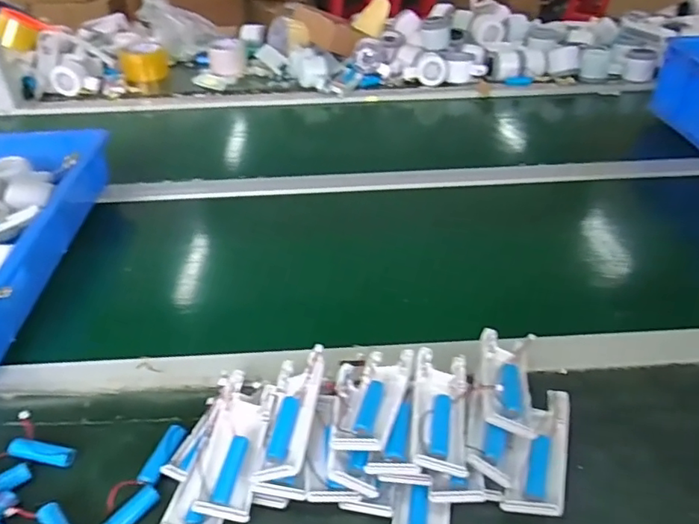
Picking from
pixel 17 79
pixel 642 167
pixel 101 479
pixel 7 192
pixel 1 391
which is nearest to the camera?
pixel 101 479

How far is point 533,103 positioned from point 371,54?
337mm

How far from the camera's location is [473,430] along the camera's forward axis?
42.0 cm

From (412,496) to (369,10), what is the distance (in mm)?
1037

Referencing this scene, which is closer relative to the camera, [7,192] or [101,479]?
[101,479]

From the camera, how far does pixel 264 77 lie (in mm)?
1128

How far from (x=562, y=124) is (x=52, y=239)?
96.3 centimetres

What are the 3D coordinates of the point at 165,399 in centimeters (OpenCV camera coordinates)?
(-16.4, 12.3, 48.6)

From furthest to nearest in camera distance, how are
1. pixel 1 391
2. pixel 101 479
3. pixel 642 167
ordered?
pixel 642 167 > pixel 1 391 > pixel 101 479

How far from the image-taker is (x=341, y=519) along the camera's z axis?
396mm

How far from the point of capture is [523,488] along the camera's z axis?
39.2cm

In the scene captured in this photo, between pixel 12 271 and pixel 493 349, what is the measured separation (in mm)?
457

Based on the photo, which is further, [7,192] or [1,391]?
[7,192]

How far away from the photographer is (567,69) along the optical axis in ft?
3.394

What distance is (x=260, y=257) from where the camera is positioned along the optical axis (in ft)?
2.858

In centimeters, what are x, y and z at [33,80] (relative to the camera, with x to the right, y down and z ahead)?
(-59.6, -34.3, 102.7)

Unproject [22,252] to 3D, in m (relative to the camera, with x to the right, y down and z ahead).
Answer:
(-0.322, -0.009, 0.537)

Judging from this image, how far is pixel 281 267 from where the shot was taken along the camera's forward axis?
2.879 feet

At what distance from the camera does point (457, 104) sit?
3.513ft

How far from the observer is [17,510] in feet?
1.329

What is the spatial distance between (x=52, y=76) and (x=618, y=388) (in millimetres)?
1081

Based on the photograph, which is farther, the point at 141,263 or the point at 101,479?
the point at 141,263

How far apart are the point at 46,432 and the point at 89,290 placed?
33.4cm
